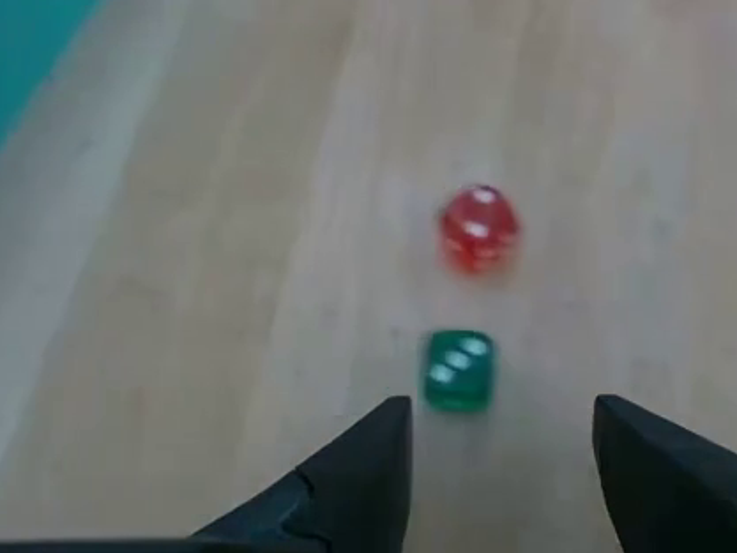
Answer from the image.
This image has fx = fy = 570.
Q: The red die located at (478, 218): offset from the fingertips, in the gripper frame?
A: 0.4 cm left; 3.4 cm up; 2.2 cm forward
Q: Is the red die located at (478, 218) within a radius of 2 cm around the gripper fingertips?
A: no
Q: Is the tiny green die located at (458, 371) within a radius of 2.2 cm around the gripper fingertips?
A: yes
